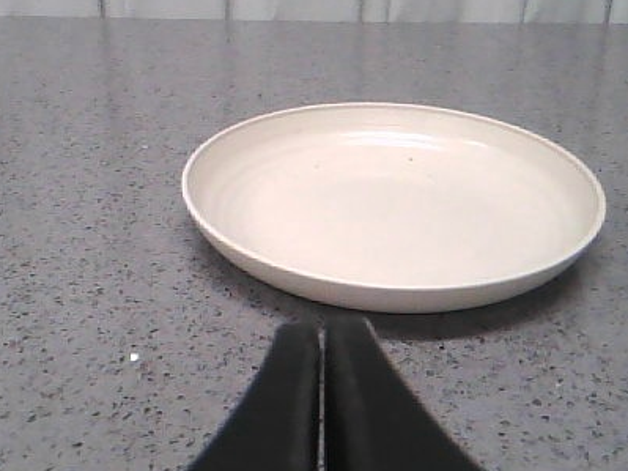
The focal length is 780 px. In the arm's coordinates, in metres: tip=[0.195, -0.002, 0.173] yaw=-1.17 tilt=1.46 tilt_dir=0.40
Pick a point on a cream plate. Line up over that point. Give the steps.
Cream plate: pixel (362, 205)
Spot straight below the gripper: below the picture
Offset right in the picture: about 0.027 m
Offset up in the picture: about 0.247 m
Picture right, in the arm's axes = (cos(yaw), sin(yaw)) = (cos(-1.17), sin(-1.17)) = (0.390, -0.921)
Picture up, in the arm's axes = (-sin(yaw), cos(yaw)) = (0.921, 0.390)
Move = offset right * picture right + offset up * picture up = 0.027 * (0.390, -0.921) + 0.247 * (0.921, 0.390) = (0.238, 0.071) m
Goal = tip + move = (0.195, -0.002) + (0.238, 0.071) = (0.433, 0.069) m
Distance to move = sqrt(0.238^2 + 0.071^2) = 0.248 m
Lined up already (within 0.02 m)? 0.248 >= 0.02, so no
